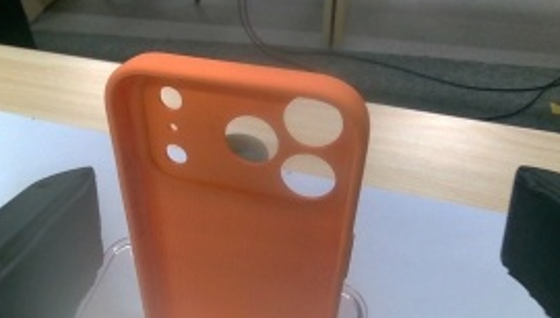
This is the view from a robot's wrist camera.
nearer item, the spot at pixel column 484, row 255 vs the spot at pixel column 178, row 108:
The spot at pixel column 178, row 108.
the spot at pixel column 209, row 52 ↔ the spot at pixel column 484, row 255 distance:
1.428 m.
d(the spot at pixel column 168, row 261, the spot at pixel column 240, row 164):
0.057 m.
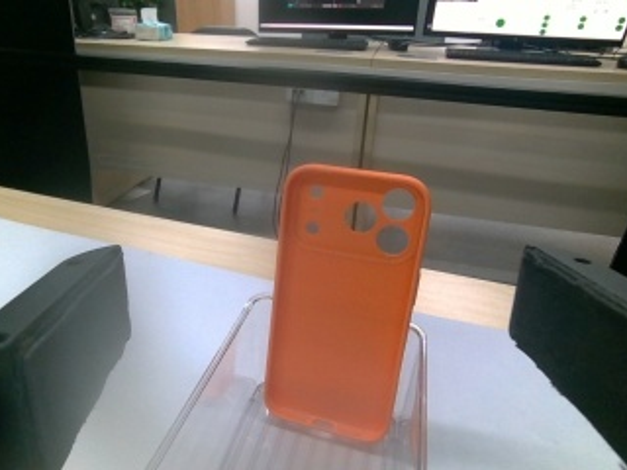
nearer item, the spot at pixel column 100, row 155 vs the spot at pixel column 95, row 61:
The spot at pixel column 95, row 61.
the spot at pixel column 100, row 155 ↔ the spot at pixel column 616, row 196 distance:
1.807 m.
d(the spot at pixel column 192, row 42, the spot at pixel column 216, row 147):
0.395 m.
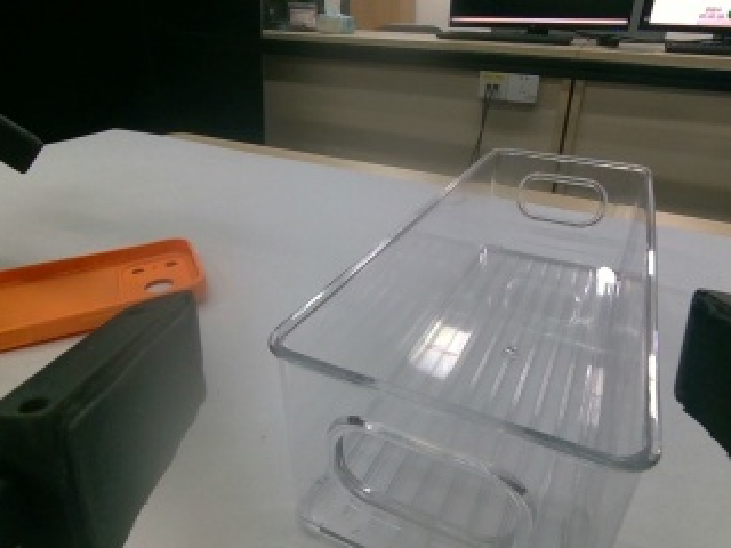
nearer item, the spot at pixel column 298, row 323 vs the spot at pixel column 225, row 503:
The spot at pixel column 298, row 323.
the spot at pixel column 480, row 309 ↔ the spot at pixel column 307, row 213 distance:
0.190 m.
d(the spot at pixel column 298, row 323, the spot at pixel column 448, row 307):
0.158 m.
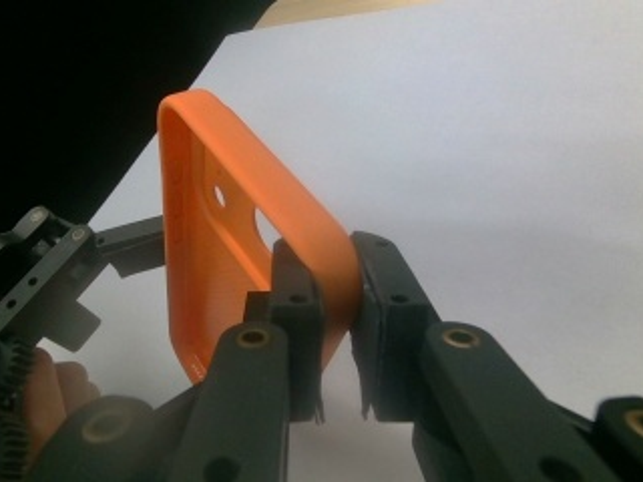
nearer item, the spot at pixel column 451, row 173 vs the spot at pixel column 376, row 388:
The spot at pixel column 376, row 388.
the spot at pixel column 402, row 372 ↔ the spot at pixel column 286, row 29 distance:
0.500 m.
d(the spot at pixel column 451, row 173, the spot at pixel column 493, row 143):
0.031 m.
